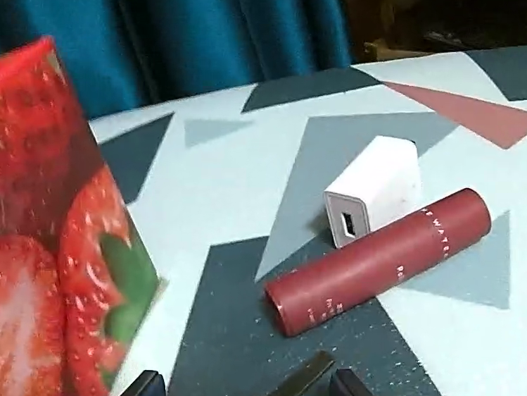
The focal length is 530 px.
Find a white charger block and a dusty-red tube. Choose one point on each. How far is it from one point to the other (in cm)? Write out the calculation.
White charger block: pixel (377, 189), depth ≈ 21.8 cm
Dusty-red tube: pixel (358, 271), depth ≈ 20.5 cm
Difference across the image ≈ 3.6 cm
Depth difference = 21.8 - 20.5 = 1.3 cm
Straight-line distance = √(difference across the image² + depth difference²) = √(3.6² + 1.3²) = 3.8 cm
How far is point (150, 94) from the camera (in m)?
0.514
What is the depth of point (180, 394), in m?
0.206
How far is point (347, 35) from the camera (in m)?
0.609
